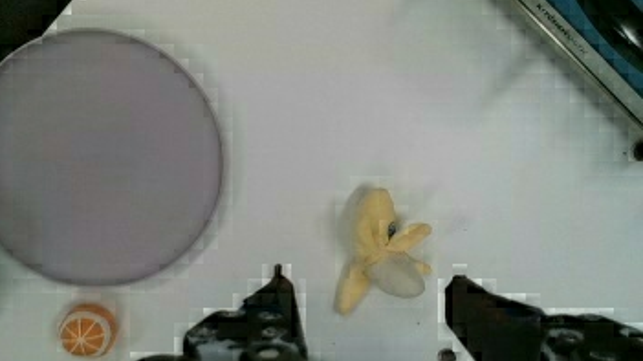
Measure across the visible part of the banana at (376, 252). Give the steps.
Real span: about 7.3 cm
Endpoints: (346, 249), (419, 258)
Apparent span = sqrt((419 - 346)^2 + (258 - 249)^2) = 74 px
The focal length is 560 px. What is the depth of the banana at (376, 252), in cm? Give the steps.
Depth = focal length * real span / apparent span = 560 * 7.3 / 74 = 55.2 cm
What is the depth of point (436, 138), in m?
0.566
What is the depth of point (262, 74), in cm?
56.1
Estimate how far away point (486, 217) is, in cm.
56.3
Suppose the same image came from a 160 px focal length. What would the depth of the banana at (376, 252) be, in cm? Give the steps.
Depth = focal length * real span / apparent span = 160 * 7.3 / 74 = 15.8 cm
